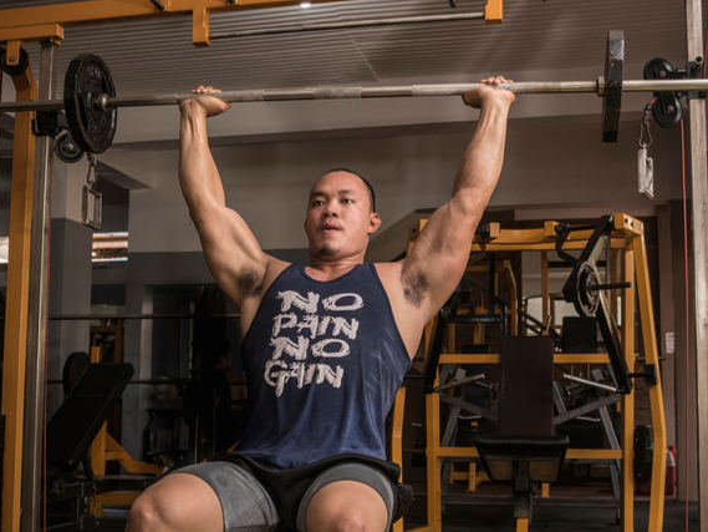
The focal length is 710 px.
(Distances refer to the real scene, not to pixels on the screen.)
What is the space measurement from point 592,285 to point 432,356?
80 cm

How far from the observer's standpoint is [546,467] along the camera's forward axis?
3007 millimetres

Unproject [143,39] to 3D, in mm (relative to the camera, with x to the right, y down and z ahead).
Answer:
(-1180, -1271, 3934)

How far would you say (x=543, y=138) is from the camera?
5674 millimetres

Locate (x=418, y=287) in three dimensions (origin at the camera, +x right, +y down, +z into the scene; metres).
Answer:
(0.15, 0.05, 1.65)

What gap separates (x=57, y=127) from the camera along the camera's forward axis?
210 cm

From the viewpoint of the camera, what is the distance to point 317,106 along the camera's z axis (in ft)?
15.5

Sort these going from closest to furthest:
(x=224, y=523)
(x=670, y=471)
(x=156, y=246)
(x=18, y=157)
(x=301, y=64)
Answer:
(x=224, y=523)
(x=18, y=157)
(x=301, y=64)
(x=670, y=471)
(x=156, y=246)

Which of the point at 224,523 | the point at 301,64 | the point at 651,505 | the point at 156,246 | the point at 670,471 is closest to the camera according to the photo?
the point at 224,523

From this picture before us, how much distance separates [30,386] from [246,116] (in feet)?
10.1

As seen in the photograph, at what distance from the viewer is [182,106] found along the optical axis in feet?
6.07

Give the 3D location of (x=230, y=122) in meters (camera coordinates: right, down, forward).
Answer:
(-0.84, -0.97, 4.78)

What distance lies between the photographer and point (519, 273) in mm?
6405

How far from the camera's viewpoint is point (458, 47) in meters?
4.07

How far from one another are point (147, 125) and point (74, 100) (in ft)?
10.7

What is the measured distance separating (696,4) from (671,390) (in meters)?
4.44

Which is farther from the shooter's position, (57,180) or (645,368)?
(57,180)

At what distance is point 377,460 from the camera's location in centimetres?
143

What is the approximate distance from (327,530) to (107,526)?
118 inches

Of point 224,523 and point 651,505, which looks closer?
point 224,523

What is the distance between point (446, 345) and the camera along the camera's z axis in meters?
5.88

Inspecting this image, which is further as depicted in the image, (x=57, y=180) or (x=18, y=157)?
(x=57, y=180)

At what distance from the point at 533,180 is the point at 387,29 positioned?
7.28 feet
